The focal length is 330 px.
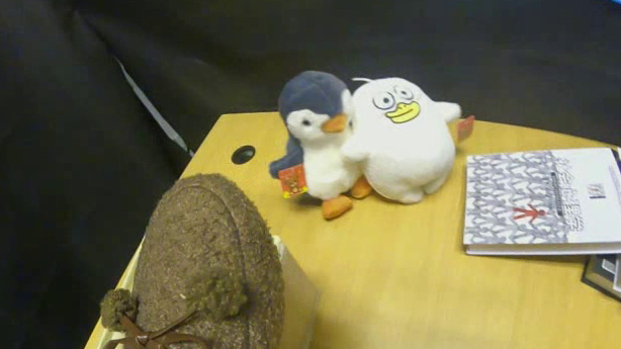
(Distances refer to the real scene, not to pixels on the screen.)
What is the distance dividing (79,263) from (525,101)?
118.6cm

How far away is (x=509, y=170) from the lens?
1.416 feet

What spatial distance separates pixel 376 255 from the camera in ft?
1.478

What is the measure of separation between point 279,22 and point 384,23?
0.661ft

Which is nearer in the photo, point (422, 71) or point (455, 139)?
point (455, 139)

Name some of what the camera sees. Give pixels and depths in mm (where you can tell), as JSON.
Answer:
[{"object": "white duck", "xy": [407, 144], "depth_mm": 420}, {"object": "blue penguin", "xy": [315, 134], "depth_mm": 423}, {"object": "storage box", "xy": [300, 300], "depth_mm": 358}, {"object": "brown woolly shoe", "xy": [204, 280]}]

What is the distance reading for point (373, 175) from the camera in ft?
1.515

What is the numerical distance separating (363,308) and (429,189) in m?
0.221

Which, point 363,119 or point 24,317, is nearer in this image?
point 363,119

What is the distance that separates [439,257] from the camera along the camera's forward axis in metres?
0.421

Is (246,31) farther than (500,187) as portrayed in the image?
Yes

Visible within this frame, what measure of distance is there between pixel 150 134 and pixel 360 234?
80.9cm

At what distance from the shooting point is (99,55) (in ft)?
2.535

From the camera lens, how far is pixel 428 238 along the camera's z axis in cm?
44.7

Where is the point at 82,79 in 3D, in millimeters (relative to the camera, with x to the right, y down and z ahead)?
(-612, -345, 743)

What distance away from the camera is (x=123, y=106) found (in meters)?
0.879

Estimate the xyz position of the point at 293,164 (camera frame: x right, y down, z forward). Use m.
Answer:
(-0.023, -0.017, 0.468)

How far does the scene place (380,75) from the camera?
23.75 inches
